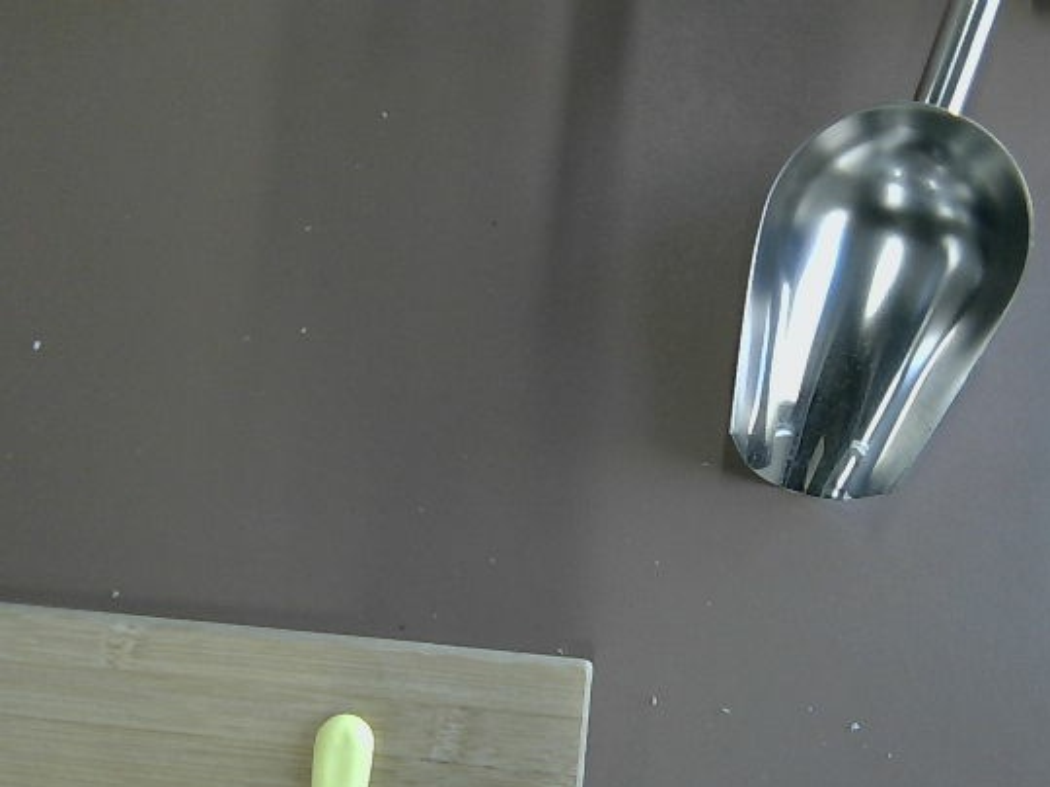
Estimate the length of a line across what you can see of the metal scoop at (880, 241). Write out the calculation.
Real span ~ 9.6 cm
Edges: (761, 212), (1022, 277)
Apparent span = sqrt((1022 - 761)**2 + (277 - 212)**2) = 269 px
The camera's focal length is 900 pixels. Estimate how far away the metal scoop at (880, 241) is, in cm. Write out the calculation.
Distance from the camera = focal length * real span / apparent span = 900 * 9.6 / 269 = 32.1 cm
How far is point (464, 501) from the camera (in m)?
0.369
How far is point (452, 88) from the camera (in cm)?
37.4
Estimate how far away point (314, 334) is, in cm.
37.3
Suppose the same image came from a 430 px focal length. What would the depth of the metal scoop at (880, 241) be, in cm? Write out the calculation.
Distance from the camera = focal length * real span / apparent span = 430 * 9.6 / 269 = 15.3 cm
